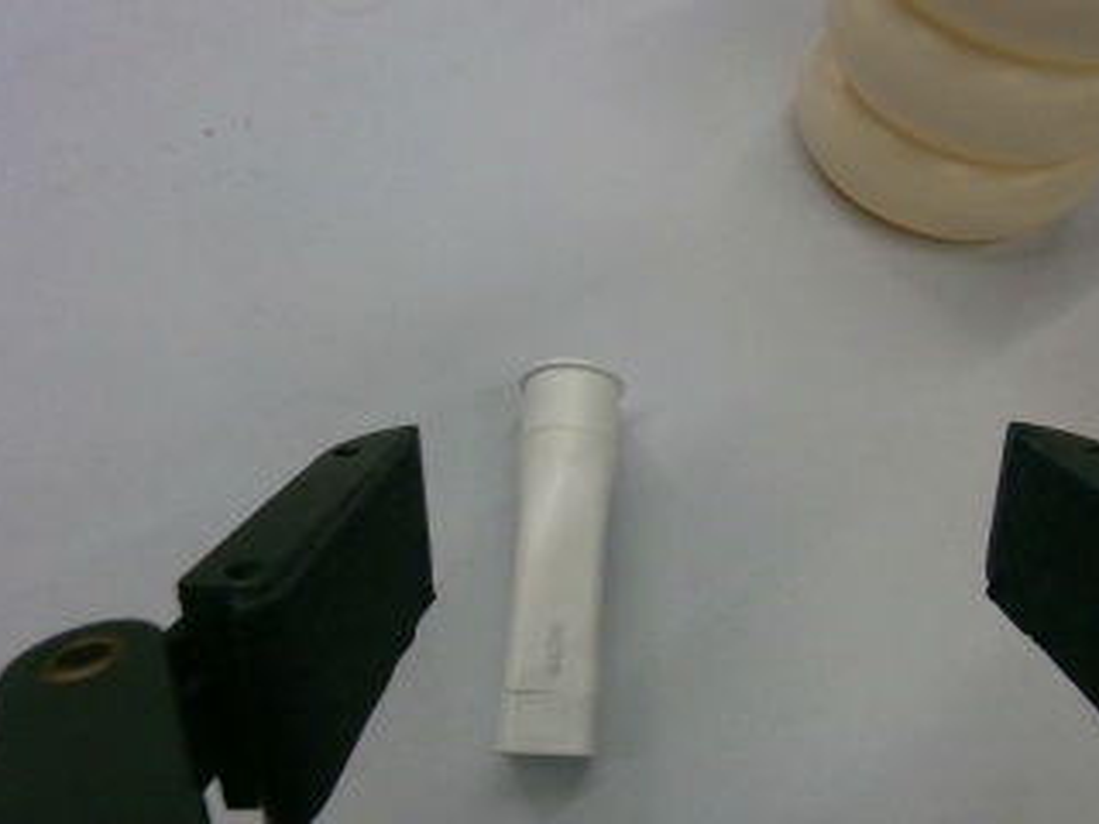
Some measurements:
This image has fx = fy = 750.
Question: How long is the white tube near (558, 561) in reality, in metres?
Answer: I'd guess 0.089 m.

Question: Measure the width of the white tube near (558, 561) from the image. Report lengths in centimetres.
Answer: Somewhere near 1.9 cm.

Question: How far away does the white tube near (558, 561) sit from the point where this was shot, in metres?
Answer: 0.167 m, roughly.

